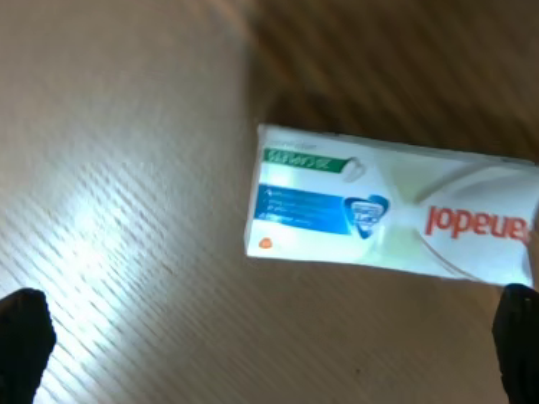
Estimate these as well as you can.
How long is the white Panadol box, measured along its longest visible side?
A) 16 centimeters
B) 5 centimeters
C) 11 centimeters
D) 8 centimeters
C
Can the hand, opened 7 centimeters, get around the white Panadol box?
A) No
B) Yes
B
depth from camera for the white Panadol box
A) 18 centimeters
B) 34 centimeters
A
